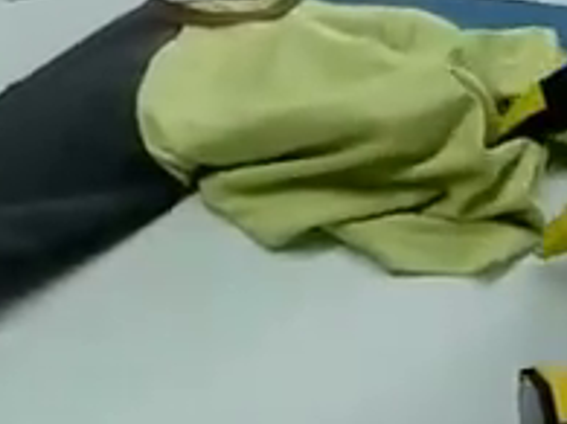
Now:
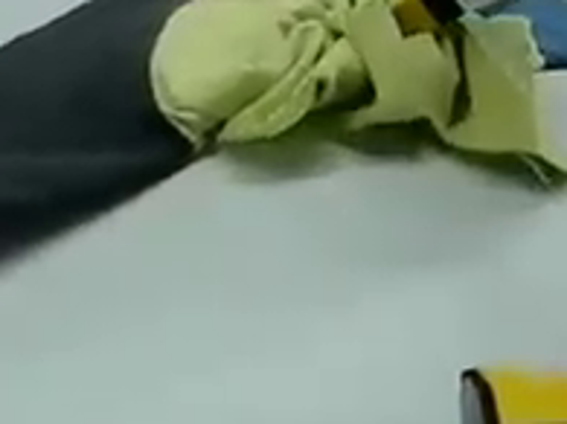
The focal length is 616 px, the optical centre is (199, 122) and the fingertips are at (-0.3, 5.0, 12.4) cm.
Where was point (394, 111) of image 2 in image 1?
[378, 135]
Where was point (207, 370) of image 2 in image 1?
[209, 397]
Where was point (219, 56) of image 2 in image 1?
[203, 93]
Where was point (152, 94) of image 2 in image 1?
[140, 136]
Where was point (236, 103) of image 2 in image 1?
[223, 138]
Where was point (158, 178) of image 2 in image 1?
[151, 218]
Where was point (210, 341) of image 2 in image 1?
[210, 370]
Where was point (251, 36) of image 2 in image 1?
[233, 70]
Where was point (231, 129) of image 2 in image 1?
[218, 165]
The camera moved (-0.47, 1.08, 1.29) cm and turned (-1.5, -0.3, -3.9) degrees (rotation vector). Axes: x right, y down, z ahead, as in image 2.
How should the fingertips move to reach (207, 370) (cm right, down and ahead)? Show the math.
Match in image 1: (209, 397)
Lens distortion: too large to triangulate
Estimated depth: about 19.7 cm
Right of the camera: about 0.3 cm
Down from the camera: about 8.4 cm
From the fingertips = (right, down, depth) - fingertips = (0.3, 8.4, 19.7) - (-0.3, 5.0, 12.4) = (0.6, 3.4, 7.3) cm
Would the fingertips close on that exact spot? no
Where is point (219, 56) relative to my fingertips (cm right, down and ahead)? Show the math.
Match in image 1: (203, 93)
Lens distortion: small
Corrected for the turn = (203, 93) rotated by (1.5, 0.3, 3.9) degrees = (209, 77)
Parallax in y = 77 - 56 = 21 px
Pixels from centre = 77 - 122 = -45 px
Depth = (focal length * move down - pixels from centre * move ahead) / parallax = (616 * 1.08 - (-45) * 1.29) / 21 = (665.28 - (-58.05)) / 21 = 723.33 / 21 = 34.4 cm
Right of the camera = (x - centre x) * depth / focal length = (219 - 199) * 34.4 / 616 = 1.1 cm
Down from the camera = (y - centre y) * depth / focal length = (56 - 122) * 34.4 / 616 = -3.7 cm
From the fingertips = (right, down, depth) - fingertips = (1.1, -3.7, 34.4) - (-0.3, 5.0, 12.4) = (1.4, -8.7, 22.0) cm
Would the fingertips close on that exact spot? no
